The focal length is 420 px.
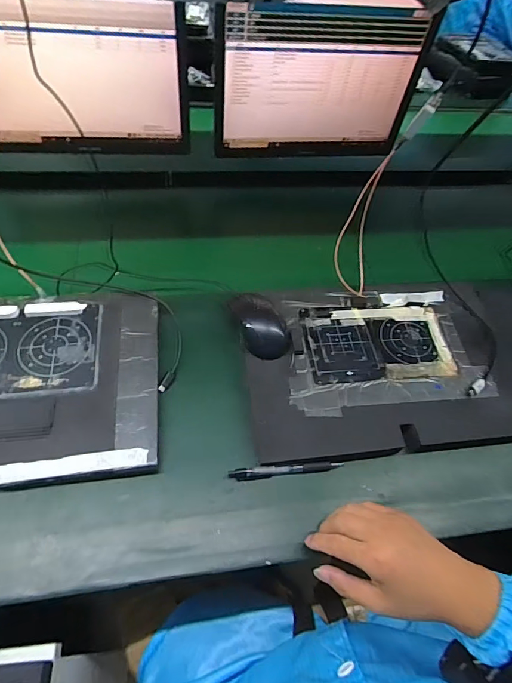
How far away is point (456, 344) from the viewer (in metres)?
0.615

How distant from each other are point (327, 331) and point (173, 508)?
0.317m

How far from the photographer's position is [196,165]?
2.682 feet

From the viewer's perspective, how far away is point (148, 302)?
1.962 feet

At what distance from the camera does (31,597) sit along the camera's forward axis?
1.369 ft

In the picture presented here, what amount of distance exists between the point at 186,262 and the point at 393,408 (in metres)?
0.492

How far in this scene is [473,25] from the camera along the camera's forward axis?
1415mm

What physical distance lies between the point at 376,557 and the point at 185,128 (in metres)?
0.742

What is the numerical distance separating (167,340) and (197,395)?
9.3 centimetres

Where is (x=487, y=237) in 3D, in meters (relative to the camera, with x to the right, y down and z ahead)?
(0.461, -0.206, 0.828)

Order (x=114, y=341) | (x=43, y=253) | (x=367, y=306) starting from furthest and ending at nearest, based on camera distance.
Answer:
(x=43, y=253) > (x=367, y=306) > (x=114, y=341)

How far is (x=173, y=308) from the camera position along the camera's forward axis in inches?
23.79

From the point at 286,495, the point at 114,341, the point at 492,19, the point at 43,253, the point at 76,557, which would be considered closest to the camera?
the point at 76,557

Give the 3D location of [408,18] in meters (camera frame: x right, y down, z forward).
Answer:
(0.232, -0.490, 0.631)

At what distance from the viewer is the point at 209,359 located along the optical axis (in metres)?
0.579

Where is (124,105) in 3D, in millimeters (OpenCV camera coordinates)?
(-226, -404, 712)

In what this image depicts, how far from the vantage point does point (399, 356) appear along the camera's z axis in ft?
1.939

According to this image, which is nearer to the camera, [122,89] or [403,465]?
[403,465]

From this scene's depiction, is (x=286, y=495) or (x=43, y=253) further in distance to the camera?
(x=43, y=253)

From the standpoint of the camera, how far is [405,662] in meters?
0.443

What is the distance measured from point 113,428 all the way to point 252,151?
23.38 inches

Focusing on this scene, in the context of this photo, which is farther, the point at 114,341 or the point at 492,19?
the point at 492,19

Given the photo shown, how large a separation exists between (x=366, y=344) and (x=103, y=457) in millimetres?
379
